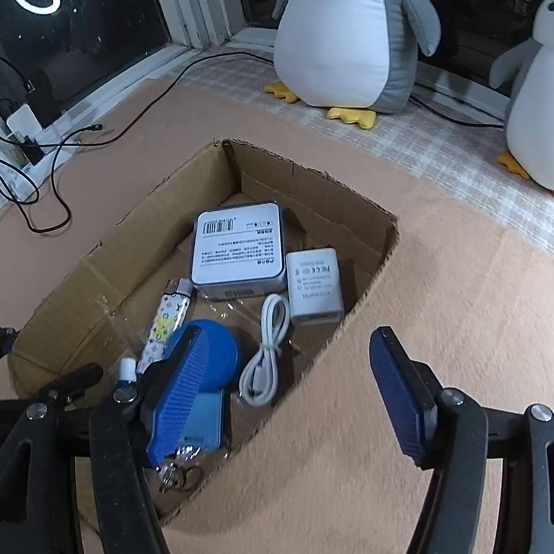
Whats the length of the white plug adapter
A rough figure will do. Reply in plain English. 5 cm, roughly.
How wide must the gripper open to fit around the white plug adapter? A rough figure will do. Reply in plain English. Something like 3 cm.
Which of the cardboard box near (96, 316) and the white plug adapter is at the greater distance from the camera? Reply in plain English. I think the cardboard box.
